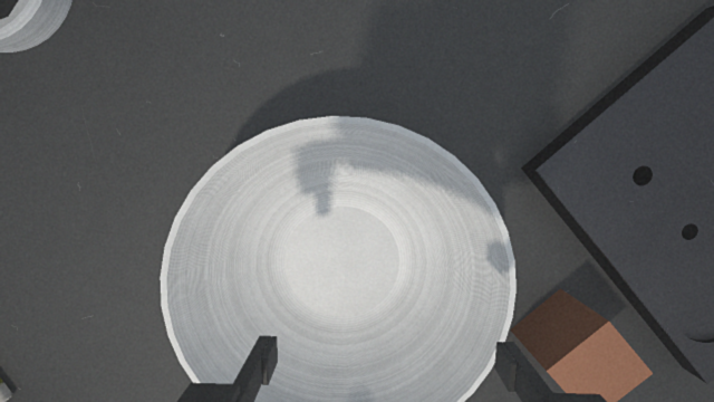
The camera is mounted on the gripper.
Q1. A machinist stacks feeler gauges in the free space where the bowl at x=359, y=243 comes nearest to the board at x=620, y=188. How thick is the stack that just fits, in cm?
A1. 5.3

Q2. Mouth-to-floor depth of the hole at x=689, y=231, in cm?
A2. 0.7

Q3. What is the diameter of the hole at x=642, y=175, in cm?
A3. 1.2

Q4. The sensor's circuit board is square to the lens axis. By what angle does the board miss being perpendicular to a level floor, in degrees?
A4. 80

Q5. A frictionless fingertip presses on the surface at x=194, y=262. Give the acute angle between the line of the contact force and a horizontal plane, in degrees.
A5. 29

